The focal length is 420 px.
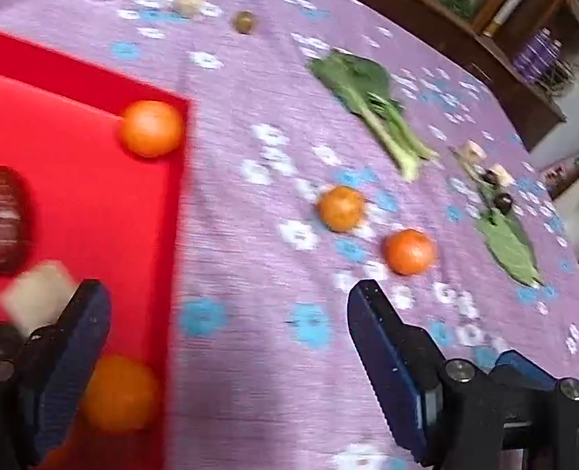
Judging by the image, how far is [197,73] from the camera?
317mm

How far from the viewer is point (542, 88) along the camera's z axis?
1.499 m

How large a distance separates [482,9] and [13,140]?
64.65 inches

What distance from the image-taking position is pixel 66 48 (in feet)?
0.842

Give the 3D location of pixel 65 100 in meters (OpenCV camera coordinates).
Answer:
(-0.139, -0.082, 0.225)

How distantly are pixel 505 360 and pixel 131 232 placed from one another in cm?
23.2

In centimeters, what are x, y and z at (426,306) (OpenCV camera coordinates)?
(10.6, 5.7, 31.0)

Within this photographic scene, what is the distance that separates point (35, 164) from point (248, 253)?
0.133 m

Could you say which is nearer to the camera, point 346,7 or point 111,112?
point 111,112

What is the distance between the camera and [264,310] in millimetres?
233

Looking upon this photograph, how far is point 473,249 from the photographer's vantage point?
39.3cm

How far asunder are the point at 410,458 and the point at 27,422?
0.230 meters

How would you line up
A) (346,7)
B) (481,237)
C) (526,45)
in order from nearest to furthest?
(481,237)
(346,7)
(526,45)

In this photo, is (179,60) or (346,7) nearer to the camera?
(179,60)

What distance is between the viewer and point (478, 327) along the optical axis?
33.2cm

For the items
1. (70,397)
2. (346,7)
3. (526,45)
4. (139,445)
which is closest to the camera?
(70,397)

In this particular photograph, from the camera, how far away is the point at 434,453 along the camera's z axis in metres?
0.072

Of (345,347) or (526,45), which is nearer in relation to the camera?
(345,347)

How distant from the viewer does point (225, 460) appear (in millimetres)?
175

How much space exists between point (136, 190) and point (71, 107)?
0.071 m

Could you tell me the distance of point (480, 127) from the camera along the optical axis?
2.066 ft

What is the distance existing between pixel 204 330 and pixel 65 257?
78 mm

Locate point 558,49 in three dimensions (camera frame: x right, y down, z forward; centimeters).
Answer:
(109.7, -66.4, 128.3)
